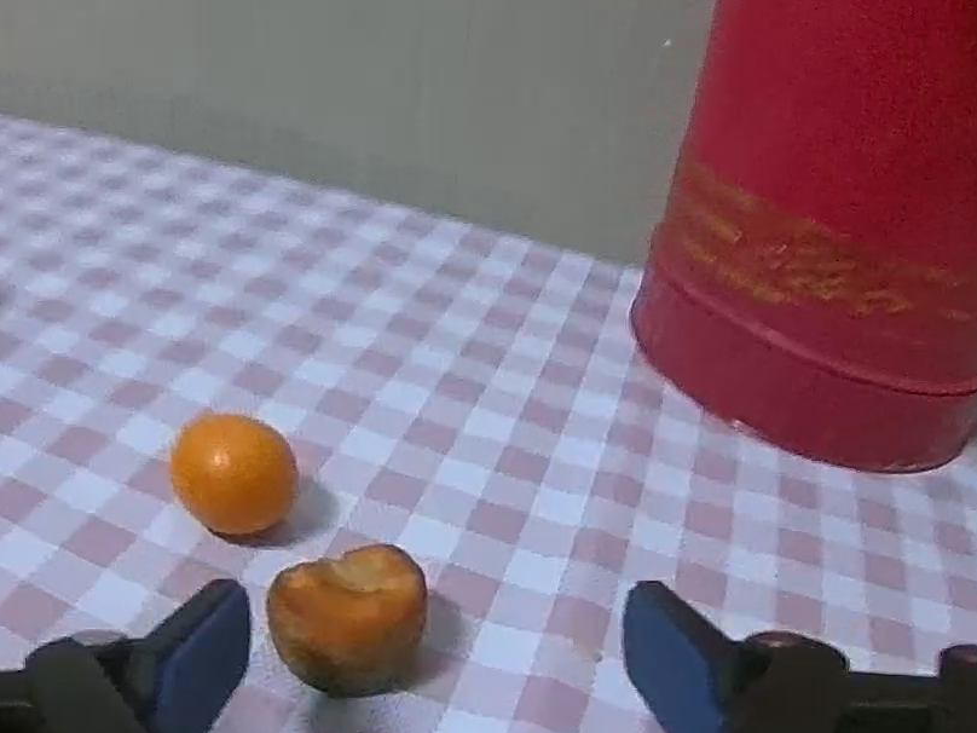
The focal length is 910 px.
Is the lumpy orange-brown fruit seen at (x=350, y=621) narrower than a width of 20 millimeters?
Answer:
no
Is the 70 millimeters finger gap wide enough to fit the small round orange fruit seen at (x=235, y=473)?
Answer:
yes
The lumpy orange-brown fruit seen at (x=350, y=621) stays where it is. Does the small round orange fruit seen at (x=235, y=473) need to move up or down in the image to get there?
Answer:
down
